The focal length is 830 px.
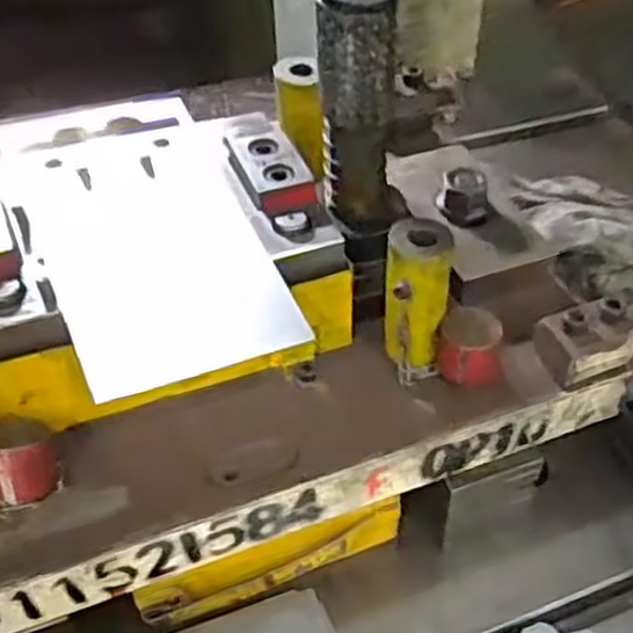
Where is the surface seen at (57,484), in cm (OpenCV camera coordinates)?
(-15.0, 10.1, 50.5)

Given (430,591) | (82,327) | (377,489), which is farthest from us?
(430,591)

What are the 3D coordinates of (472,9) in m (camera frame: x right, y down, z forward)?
(0.189, -0.348, 1.040)

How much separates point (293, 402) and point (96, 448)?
4.91 inches

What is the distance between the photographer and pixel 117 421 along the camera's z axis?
0.54 m

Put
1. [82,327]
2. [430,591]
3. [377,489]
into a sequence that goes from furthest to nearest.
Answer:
1. [430,591]
2. [377,489]
3. [82,327]

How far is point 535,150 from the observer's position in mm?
1039

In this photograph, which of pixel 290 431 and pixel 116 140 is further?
pixel 116 140

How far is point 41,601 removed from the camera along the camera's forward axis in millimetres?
480

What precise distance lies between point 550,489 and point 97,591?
0.35 metres

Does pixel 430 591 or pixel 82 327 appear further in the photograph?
pixel 430 591

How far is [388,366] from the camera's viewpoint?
1.874 feet

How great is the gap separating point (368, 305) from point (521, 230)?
0.14 metres

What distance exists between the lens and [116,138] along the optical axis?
61.1cm

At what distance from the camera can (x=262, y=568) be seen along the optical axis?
55.7 cm

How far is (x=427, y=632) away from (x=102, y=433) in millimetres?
264

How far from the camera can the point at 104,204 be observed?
0.57 metres

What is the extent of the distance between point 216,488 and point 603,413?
28.3 centimetres

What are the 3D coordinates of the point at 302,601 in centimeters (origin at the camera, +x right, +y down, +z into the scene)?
(-1.0, 18.9, 53.5)

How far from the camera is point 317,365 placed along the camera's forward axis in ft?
1.87

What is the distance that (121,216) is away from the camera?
0.57 metres

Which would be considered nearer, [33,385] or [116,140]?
[33,385]

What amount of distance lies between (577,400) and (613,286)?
262mm
